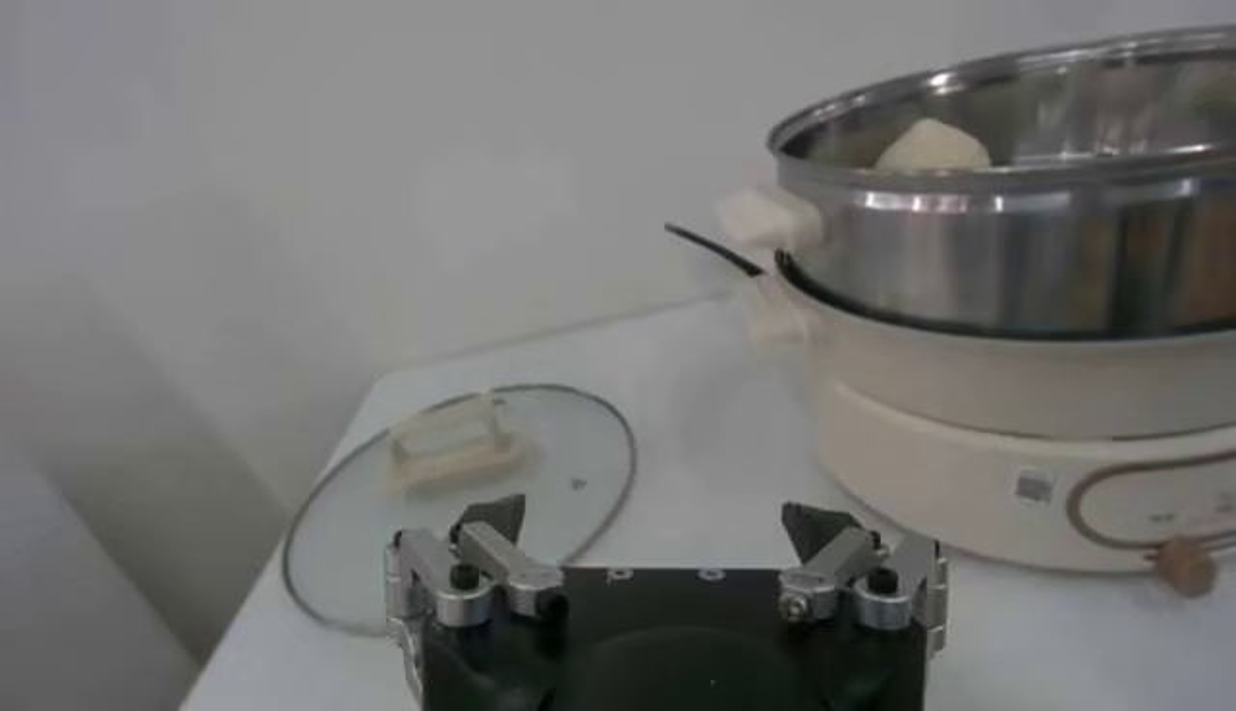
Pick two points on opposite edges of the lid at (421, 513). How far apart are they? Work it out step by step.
True span: about 27.8 cm
Edge pixels: (282, 568), (631, 431)
Apparent span = sqrt((631 - 282)^2 + (568 - 431)^2) = 375 px
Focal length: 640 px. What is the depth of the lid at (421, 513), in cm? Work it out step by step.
Depth = focal length * true span / apparent span = 640 * 27.8 / 375 = 47.4 cm
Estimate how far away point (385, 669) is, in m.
0.364
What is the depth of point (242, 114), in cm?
59.7
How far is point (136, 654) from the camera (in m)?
0.658
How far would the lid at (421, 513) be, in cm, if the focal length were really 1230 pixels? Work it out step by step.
Depth = focal length * true span / apparent span = 1230 * 27.8 / 375 = 91.2 cm
